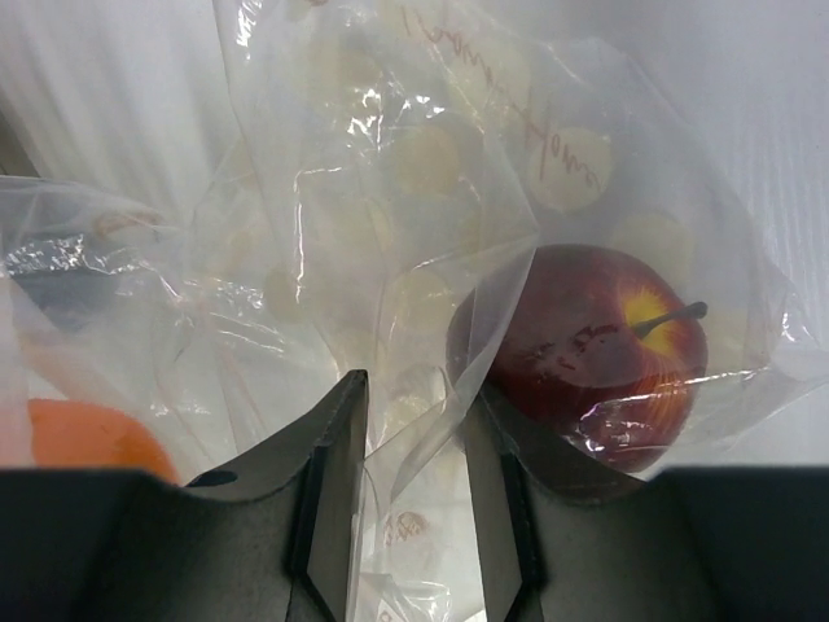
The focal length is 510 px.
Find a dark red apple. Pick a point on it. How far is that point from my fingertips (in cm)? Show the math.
Where the fingertips would meet: pixel (413, 382), depth ≈ 14.9 cm
Dark red apple: pixel (602, 355), depth ≈ 15.1 cm
Forward = object depth − fingertip depth = 15.1 − 14.9 = 0.2 cm
Right of the fingertips ≈ 5.6 cm
Down from the fingertips ≈ -0.8 cm
Total distance = √(forward² + right² + down²) = √(0.2² + 5.6² + (-0.8)²) = 5.7 cm
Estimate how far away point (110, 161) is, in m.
0.254
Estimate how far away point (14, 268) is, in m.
0.256
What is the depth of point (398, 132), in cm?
20.9
